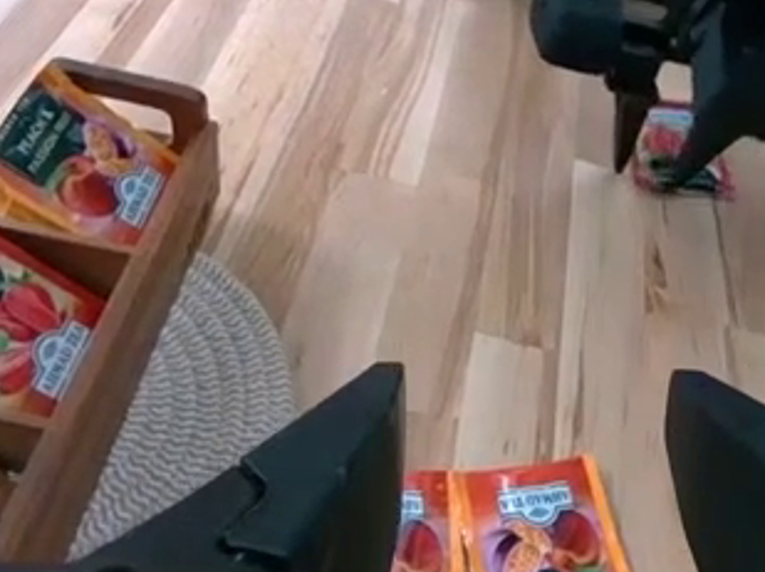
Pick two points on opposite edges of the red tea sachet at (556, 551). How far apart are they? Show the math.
True size: about 6.4 cm
Endpoints: (472, 567), (618, 540)
Apparent size = sqrt((618 - 472)^2 + (567 - 540)^2) = 148 px
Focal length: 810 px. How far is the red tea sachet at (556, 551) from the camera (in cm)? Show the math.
Distance = focal length * true size / apparent size = 810 * 6.4 / 148 = 35.0 cm
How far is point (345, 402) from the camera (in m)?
0.091
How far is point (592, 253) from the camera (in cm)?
44.3
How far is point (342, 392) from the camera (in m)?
0.096
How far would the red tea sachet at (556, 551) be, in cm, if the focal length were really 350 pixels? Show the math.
Distance = focal length * true size / apparent size = 350 * 6.4 / 148 = 15.1 cm
